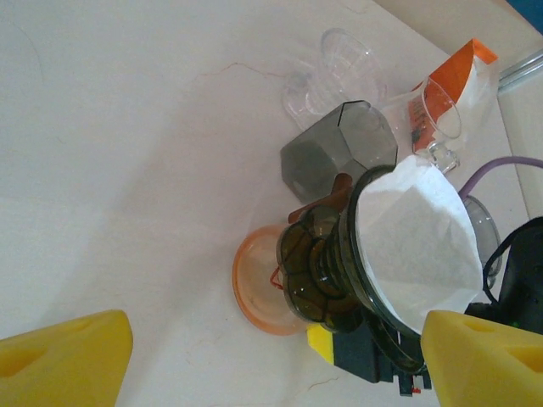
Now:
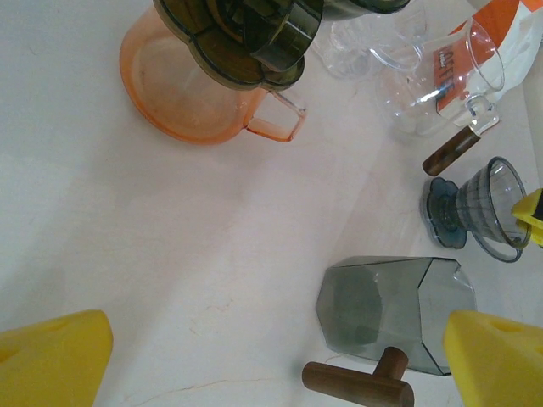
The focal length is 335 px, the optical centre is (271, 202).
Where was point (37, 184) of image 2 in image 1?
[62, 244]
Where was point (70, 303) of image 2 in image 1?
hidden
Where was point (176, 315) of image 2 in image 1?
[173, 348]
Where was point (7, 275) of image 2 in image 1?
[38, 318]
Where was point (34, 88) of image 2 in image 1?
[61, 169]
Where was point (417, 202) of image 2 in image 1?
hidden
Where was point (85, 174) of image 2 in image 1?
[99, 233]
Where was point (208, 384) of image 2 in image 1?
out of view
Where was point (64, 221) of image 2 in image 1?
[82, 273]
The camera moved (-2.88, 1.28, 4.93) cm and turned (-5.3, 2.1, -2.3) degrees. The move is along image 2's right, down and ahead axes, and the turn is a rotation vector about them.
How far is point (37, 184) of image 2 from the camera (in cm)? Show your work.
Match in image 1: (62, 244)
Lens distortion: small
Corrected for the turn = (62, 244) rotated by (5.3, -2.1, 2.3) degrees = (45, 205)
Parallax in y = 205 - 184 = 21 px
Pixels from centre = 205 - 202 = 3 px
Depth = (focal length * move down - pixels from centre * move ahead) / parallax = (335 * 1.28 - 3 * 4.93) / 21 = (428.8 - 14.79) / 21 = 414.01 / 21 = 19.7 cm
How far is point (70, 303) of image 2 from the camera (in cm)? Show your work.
Match in image 1: hidden, so can't triangulate
Depth by eye: about 18.9 cm
